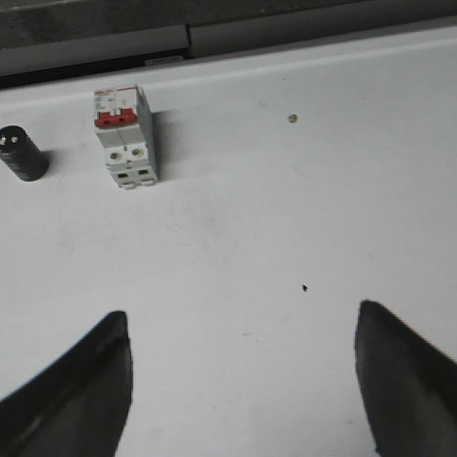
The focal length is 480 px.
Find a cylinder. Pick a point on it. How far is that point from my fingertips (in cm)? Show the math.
Where the fingertips would meet: at (251, 343), depth ≈ 11.7 cm
Cylinder: at (12, 145), depth ≈ 40.2 cm
Ahead = object depth - fingertip depth = 40.2 - 11.7 = 28.5 cm
Right of the fingertips ≈ -19.2 cm
Down from the fingertips ≈ -8.8 cm
Distance = sqrt(ahead^2 + right^2 + down^2) = sqrt(28.5^2 + (-19.2)^2 + (-8.8)^2) = 35.5 cm
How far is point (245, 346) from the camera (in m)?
0.367
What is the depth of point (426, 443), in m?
0.076
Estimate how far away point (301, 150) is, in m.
0.444
